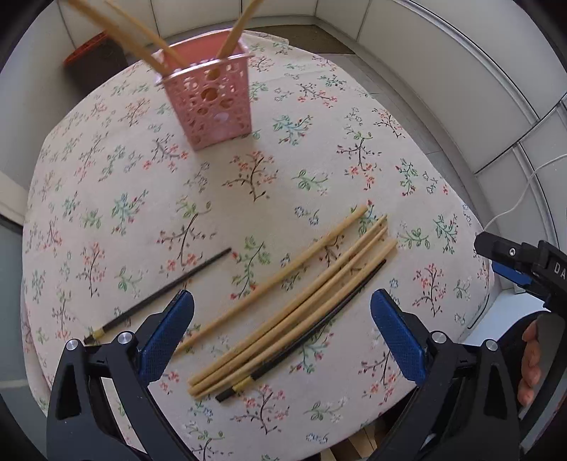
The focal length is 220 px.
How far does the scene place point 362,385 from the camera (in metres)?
0.154

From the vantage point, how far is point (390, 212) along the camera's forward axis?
0.206 meters

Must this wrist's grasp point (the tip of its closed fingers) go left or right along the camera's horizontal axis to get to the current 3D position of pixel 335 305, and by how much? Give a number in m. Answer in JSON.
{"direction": "right", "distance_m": 0.044}

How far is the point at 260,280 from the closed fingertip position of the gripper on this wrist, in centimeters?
5.1

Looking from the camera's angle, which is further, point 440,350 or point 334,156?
point 334,156

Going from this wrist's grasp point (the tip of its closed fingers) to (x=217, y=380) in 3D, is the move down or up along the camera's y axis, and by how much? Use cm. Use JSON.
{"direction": "down", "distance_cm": 9.0}

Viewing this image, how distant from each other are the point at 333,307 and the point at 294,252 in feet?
0.191

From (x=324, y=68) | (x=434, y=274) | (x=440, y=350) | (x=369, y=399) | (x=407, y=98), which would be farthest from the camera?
(x=407, y=98)

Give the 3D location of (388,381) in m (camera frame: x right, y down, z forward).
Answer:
(0.100, 0.144, 0.156)

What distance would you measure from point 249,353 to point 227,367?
2.3 cm

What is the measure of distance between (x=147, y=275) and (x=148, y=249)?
2.4 centimetres

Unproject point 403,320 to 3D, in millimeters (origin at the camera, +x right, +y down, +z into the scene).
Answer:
(50, 37, 76)

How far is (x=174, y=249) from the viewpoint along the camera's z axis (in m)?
0.178

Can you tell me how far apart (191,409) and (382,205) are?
27.3cm

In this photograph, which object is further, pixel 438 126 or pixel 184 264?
pixel 438 126

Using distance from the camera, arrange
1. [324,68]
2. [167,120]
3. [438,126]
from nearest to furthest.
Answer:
1. [167,120]
2. [324,68]
3. [438,126]

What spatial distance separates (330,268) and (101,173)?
28.7 centimetres

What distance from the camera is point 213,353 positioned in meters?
0.156

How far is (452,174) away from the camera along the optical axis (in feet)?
1.884

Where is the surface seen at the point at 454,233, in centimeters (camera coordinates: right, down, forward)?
(20.8, 0.2, 20.6)

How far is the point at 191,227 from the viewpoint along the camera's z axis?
0.185m

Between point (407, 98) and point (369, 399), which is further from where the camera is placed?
point (407, 98)

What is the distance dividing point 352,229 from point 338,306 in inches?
2.81

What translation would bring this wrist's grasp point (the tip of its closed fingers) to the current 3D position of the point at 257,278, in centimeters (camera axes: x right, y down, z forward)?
(-2.2, 0.4, 4.7)

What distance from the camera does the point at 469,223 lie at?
0.235 m

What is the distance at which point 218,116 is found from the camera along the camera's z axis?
17.8 cm

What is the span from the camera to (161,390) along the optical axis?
138mm
